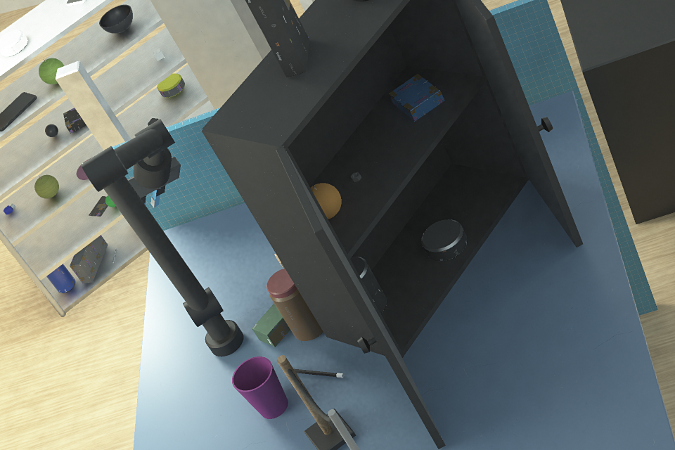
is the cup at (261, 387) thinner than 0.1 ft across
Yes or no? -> no
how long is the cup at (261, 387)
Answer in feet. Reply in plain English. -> The actual length of the cup at (261, 387) is close to 0.4 ft.
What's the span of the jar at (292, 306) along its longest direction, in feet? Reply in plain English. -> Physically, the jar at (292, 306) is about 0.5 ft in length.
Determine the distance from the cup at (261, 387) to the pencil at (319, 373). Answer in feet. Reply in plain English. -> Between the cup at (261, 387) and the pencil at (319, 373), the distance is 0.5 ft.
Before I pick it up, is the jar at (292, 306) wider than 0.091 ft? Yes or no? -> yes
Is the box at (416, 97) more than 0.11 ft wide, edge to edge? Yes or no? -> yes
